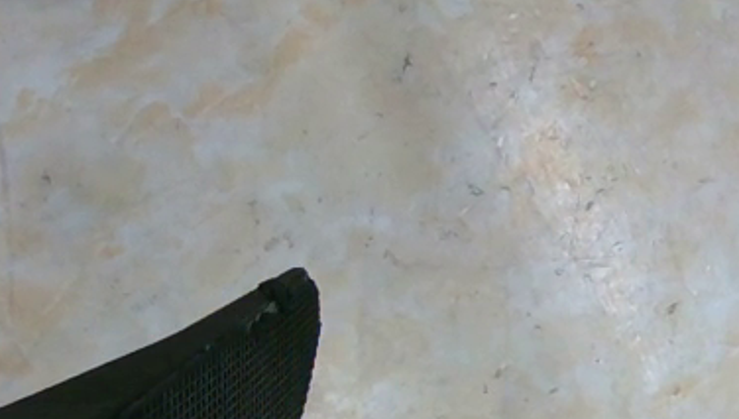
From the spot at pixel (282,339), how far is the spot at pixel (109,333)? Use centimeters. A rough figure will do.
Estimated: 18cm.

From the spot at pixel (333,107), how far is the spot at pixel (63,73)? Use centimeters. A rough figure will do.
Estimated: 8cm.

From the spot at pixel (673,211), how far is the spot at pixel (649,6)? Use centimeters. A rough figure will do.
Estimated: 8cm.

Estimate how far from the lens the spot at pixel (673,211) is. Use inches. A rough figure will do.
Approximately 13in.

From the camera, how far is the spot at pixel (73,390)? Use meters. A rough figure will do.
0.10m, roughly.

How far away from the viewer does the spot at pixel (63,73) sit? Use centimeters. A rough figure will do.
30cm, roughly.

